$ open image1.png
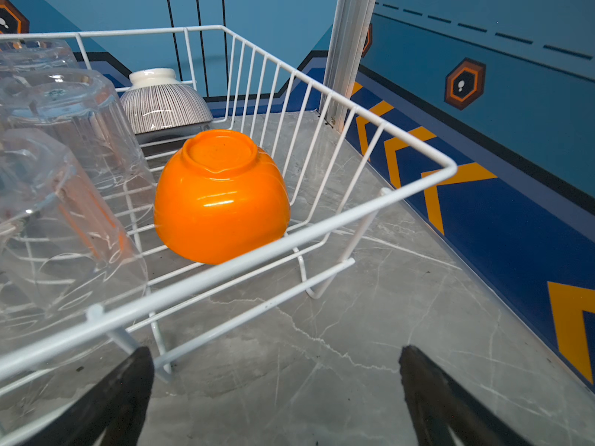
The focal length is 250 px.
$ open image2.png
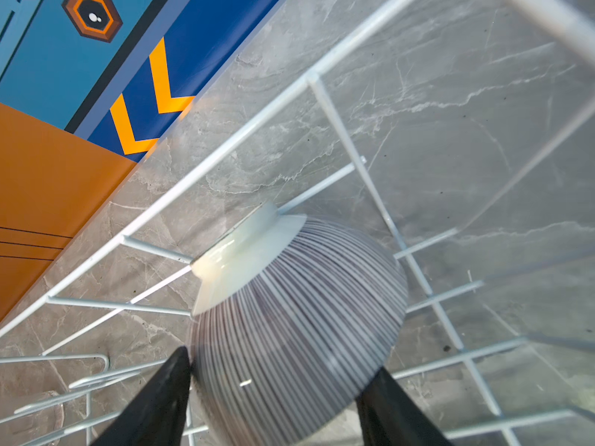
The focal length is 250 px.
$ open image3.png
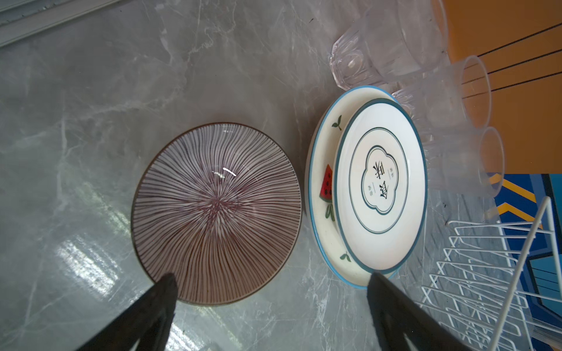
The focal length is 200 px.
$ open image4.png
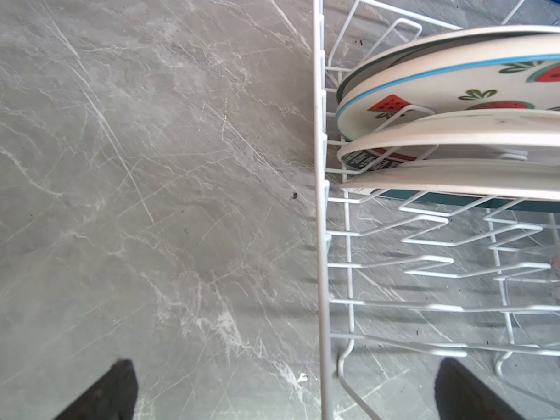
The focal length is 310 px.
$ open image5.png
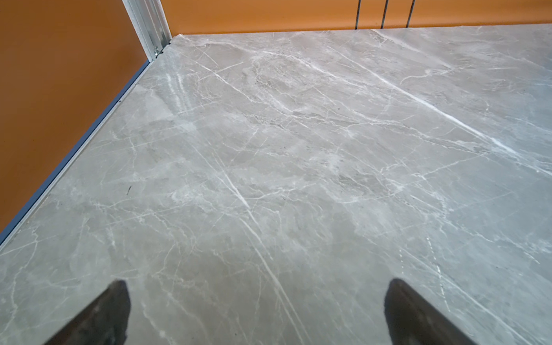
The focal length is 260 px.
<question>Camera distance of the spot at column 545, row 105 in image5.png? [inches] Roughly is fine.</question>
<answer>10in</answer>
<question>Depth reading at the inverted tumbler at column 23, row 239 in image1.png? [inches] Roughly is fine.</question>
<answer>4in</answer>
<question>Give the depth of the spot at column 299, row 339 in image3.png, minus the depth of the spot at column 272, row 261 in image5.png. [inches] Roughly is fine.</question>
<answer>2in</answer>
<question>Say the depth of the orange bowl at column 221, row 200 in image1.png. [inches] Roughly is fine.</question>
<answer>7in</answer>
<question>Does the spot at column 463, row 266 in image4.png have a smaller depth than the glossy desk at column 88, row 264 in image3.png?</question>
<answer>No</answer>
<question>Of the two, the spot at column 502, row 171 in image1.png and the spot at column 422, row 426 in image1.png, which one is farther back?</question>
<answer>The spot at column 502, row 171 in image1.png</answer>
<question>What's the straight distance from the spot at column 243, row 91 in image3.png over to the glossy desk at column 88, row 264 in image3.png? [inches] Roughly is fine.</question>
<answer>7in</answer>
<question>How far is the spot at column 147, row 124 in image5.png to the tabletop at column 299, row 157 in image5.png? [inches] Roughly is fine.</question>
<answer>7in</answer>
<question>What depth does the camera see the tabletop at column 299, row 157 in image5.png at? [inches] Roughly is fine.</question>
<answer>9in</answer>
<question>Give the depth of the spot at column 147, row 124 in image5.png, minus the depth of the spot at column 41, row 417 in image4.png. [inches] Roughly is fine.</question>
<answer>3in</answer>
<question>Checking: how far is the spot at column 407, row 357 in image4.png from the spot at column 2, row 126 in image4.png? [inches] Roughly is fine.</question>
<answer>14in</answer>
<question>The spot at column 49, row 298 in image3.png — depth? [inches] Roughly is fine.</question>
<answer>5in</answer>
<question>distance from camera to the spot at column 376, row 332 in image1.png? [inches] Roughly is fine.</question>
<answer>8in</answer>
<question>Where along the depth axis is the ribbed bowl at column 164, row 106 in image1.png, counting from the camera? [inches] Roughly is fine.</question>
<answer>10in</answer>
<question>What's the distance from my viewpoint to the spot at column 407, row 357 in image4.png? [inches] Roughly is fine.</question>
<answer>10in</answer>
